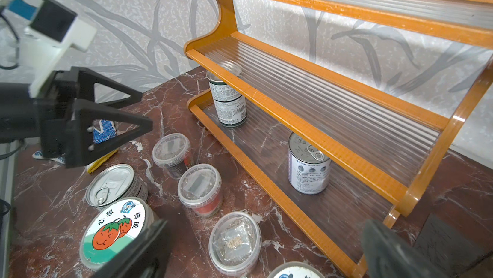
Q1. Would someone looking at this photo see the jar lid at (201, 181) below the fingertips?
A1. No.

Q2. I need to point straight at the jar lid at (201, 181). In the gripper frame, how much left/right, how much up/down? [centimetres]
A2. The in-plane displacement from the gripper axis to the jar lid at (201, 181) amounts to 11.1 centimetres left and 16.2 centimetres down.

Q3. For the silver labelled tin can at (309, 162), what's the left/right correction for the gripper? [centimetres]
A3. 6.4 centimetres right.

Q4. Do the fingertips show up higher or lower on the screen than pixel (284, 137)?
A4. The fingertips are lower in the camera image.

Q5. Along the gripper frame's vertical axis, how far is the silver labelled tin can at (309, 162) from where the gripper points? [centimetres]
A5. In the gripper's frame, the vertical correction needed to align with the silver labelled tin can at (309, 162) is 11.2 centimetres down.

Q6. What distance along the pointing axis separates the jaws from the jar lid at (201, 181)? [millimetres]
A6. It's 193 millimetres.

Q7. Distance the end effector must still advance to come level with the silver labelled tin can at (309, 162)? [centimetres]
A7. 17.9 centimetres or so.

